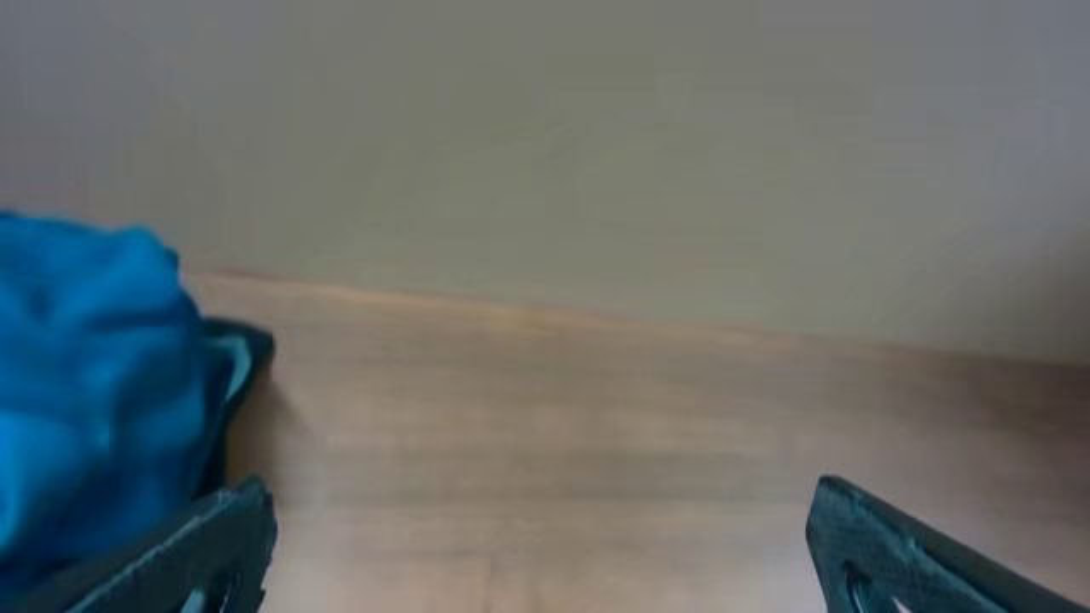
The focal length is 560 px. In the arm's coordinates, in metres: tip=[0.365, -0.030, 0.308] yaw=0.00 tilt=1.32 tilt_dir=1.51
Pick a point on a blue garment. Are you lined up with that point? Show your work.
Blue garment: pixel (114, 382)
Spot straight below the gripper: below the image
Gap right in the image ≈ -0.187 m
Gap up in the image ≈ 0.137 m
Image right, in the arm's axes = (cos(yaw), sin(yaw)) = (cos(0.00), sin(0.00)) = (1.000, 0.000)
Image up, in the arm's axes = (-sin(yaw), cos(yaw)) = (0.000, 1.000)
Move = gap right × image right + gap up × image up = -0.187 × (1.000, 0.000) + 0.137 × (0.000, 1.000) = (-0.187, 0.137) m
New position = tip + move = (0.365, -0.030) + (-0.187, 0.137) = (0.178, 0.107) m
Length of the move = √((-0.187)² + 0.137²) = 0.232 m
Lined up (within 0.02 m)? 0.232 ≥ 0.02, so no
